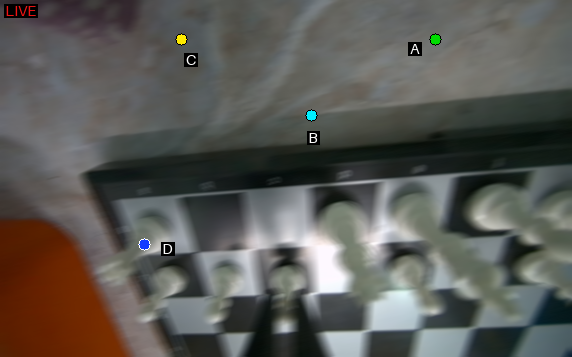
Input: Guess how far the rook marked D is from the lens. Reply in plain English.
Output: Looking through the camera, the rook marked D is about 9.4 centimeters away.
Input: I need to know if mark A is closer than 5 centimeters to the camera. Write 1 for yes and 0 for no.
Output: 0
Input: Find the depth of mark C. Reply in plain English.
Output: The distance from the camera to mark C is 8.8 centimeters.
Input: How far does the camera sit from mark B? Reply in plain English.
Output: From the viewpoint of this photo, mark B is 9.7 centimeters away.
